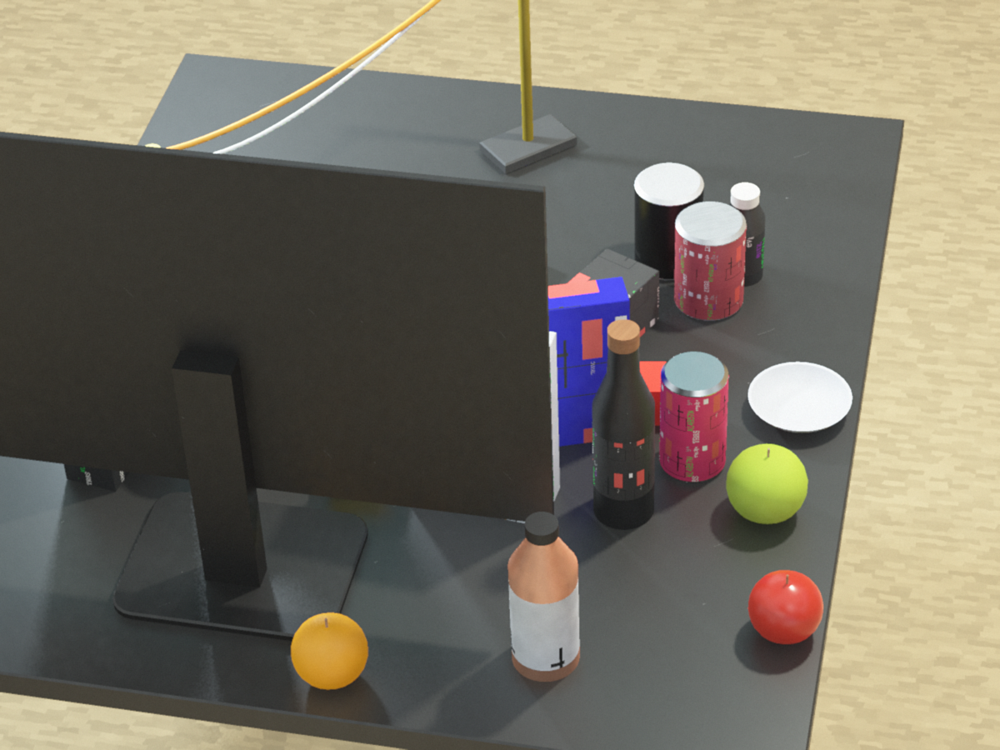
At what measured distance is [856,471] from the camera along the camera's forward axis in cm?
377.4

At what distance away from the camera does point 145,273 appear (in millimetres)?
2222

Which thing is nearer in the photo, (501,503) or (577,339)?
(501,503)

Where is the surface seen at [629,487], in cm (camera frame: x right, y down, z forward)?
(12.5, 10.8, 244.1)

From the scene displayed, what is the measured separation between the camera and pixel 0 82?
4.62 m

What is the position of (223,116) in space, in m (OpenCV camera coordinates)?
(-0.330, -0.309, 3.026)

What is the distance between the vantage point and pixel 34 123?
4516 millimetres

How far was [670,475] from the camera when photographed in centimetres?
252.7

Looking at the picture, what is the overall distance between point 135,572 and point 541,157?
77.2cm

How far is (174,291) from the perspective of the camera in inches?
87.74

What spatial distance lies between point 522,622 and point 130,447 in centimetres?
40.6

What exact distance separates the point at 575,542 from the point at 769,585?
0.734 feet

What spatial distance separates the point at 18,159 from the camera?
7.105 ft

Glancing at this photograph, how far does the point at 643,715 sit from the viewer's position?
2299 mm

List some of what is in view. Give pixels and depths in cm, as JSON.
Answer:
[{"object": "can", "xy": [662, 212], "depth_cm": 270.1}, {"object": "bottle", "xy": [623, 435], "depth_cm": 239.6}]

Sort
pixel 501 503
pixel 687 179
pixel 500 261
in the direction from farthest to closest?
pixel 687 179, pixel 501 503, pixel 500 261

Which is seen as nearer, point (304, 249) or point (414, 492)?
point (304, 249)

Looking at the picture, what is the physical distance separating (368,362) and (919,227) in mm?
2145
